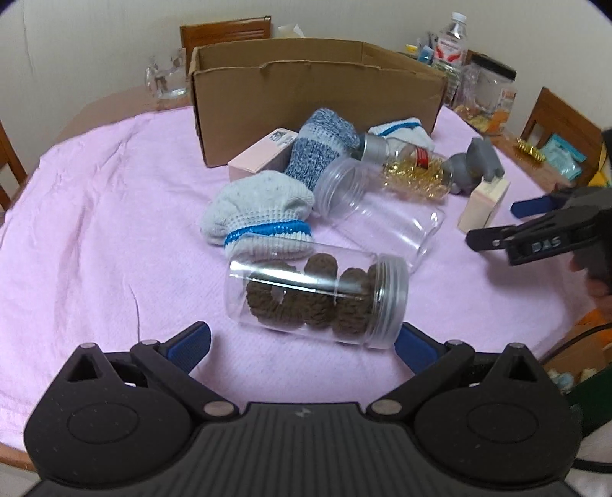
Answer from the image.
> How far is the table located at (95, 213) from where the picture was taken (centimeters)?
Roughly 22.7 cm.
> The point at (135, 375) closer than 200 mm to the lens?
Yes.
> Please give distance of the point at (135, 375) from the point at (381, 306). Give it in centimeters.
Roughly 11.1 cm.
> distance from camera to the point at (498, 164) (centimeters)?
Roughly 21.7 cm.
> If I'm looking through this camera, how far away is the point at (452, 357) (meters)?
Roughly 0.081 m.
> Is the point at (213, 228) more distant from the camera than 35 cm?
No.
